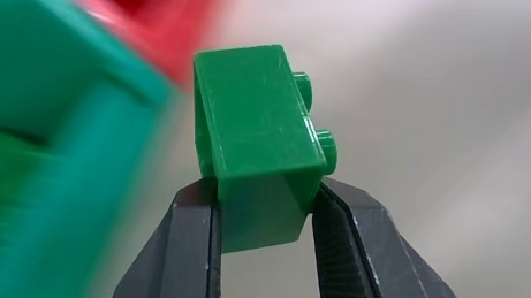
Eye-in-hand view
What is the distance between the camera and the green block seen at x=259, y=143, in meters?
0.086 m
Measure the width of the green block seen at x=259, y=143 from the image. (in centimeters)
2.7 cm
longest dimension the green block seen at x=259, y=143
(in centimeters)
4.5 cm
